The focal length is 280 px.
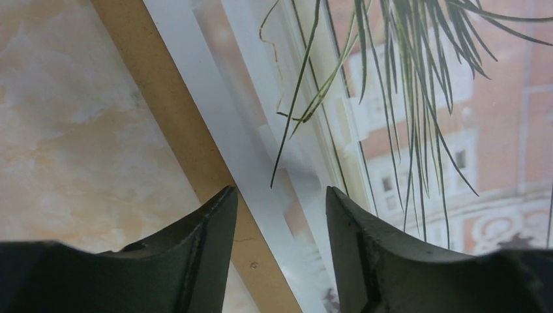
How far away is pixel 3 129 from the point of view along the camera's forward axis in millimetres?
134

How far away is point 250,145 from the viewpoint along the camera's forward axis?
0.478 feet

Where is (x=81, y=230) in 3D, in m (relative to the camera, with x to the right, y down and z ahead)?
(-0.118, 0.044, 0.164)

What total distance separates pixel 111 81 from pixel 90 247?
0.107 m

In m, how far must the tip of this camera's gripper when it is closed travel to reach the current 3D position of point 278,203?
0.017

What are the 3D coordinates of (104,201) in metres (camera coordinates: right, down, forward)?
(-0.099, 0.025, 0.157)

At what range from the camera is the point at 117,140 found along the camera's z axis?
14.1 cm

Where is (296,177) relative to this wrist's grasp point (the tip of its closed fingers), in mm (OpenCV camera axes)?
(8, -8, 6)

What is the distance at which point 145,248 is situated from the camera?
0.071 m

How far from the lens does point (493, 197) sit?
0.170 metres

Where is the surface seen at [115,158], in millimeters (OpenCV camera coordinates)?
(-86, 1, 145)

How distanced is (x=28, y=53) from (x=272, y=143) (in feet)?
0.375

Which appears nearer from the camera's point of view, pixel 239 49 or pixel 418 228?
pixel 239 49

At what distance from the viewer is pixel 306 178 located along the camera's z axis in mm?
156

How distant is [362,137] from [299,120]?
0.114 feet

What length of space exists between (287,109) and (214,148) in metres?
0.043

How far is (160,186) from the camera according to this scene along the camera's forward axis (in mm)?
155

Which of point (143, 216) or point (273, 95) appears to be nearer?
point (273, 95)

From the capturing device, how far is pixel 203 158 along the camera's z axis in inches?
5.85

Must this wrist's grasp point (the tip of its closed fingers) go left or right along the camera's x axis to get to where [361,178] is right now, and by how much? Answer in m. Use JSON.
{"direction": "right", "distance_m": 0.045}

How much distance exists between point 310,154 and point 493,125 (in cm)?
9.9

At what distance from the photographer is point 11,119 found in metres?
0.132

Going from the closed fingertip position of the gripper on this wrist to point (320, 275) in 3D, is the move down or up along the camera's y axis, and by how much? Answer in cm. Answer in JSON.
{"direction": "down", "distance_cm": 6.2}

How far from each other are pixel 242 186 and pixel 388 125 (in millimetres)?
85

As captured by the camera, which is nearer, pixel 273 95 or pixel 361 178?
pixel 273 95
